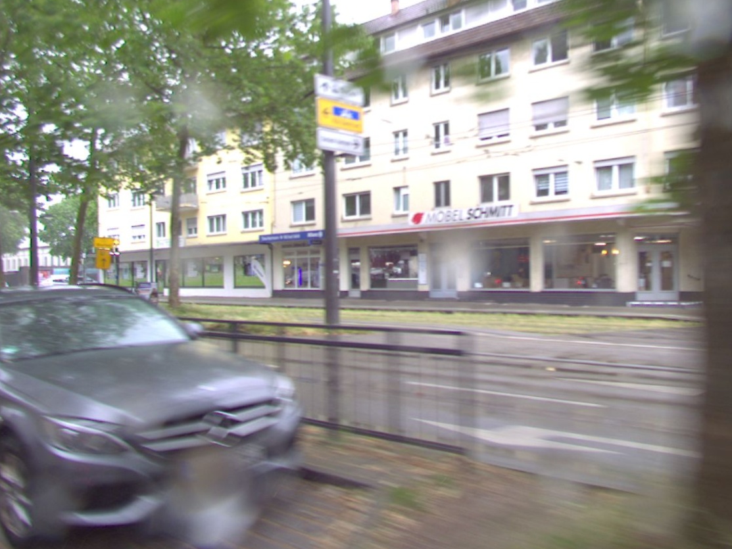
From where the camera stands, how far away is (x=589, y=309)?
25573mm

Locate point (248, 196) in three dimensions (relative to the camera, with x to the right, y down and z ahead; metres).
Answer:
(-7.35, -4.81, 41.84)

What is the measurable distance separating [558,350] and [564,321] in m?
8.87

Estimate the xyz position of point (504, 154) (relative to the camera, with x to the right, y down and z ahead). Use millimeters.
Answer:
(6080, -5154, 28449)

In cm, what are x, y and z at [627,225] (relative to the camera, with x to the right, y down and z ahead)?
(1005, -181, 2452)

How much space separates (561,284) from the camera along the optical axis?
28.0m

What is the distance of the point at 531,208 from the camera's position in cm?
2747

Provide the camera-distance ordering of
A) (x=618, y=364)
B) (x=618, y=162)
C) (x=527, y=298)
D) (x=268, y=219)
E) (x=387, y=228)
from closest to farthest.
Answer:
(x=618, y=364), (x=618, y=162), (x=527, y=298), (x=387, y=228), (x=268, y=219)

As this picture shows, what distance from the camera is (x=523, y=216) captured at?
1088 inches

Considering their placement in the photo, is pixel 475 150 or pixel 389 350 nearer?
pixel 389 350

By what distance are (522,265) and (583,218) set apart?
6.07m

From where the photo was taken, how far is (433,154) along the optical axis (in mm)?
31347

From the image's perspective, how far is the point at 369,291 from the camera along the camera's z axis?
3457 cm

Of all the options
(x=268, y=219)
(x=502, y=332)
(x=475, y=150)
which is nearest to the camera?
(x=502, y=332)

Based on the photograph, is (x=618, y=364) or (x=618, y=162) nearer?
(x=618, y=364)

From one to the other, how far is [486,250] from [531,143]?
5.97 meters

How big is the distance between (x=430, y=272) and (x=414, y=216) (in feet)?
9.24

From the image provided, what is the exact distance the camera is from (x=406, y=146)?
32.7 meters

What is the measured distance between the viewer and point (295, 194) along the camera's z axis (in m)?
38.7

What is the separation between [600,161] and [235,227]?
24.9 meters

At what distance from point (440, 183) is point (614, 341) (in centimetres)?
1778

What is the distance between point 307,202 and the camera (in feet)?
124

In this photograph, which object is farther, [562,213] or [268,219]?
[268,219]
